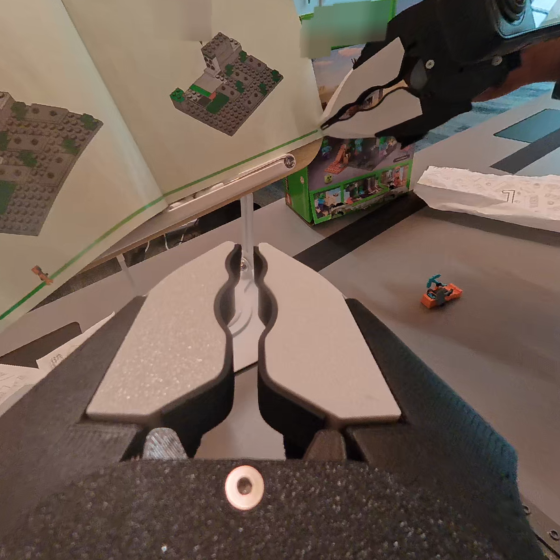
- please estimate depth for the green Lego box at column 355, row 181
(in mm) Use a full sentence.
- The z-distance from the camera to the green Lego box at column 355, row 181 is 499 mm.
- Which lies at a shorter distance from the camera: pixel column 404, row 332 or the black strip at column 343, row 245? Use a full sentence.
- Between pixel column 404, row 332 and the black strip at column 343, row 245, the one that comes first in depth is pixel column 404, row 332.
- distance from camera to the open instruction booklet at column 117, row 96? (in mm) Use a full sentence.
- The distance between the lens and the open instruction booklet at column 117, row 96 is 213 mm.
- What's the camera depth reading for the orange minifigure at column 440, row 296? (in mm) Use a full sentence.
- The z-distance from the camera to the orange minifigure at column 440, row 296 is 365 mm.
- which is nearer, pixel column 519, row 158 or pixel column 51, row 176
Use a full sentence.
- Depth-wise, of pixel column 519, row 158 and pixel column 51, row 176, the nearer is pixel column 51, row 176.
